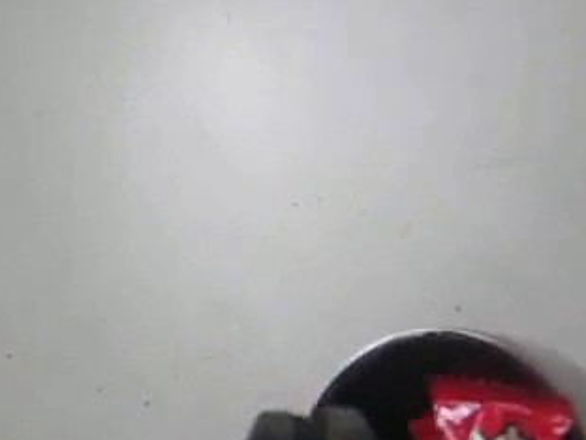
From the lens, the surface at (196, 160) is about thirty-three centimetres away.
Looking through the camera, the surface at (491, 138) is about twenty-eight centimetres away.
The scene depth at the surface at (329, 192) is thirty centimetres.
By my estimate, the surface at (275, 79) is thirty-two centimetres from the camera.
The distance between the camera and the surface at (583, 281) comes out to twenty-six centimetres.
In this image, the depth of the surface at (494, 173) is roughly twenty-eight centimetres.
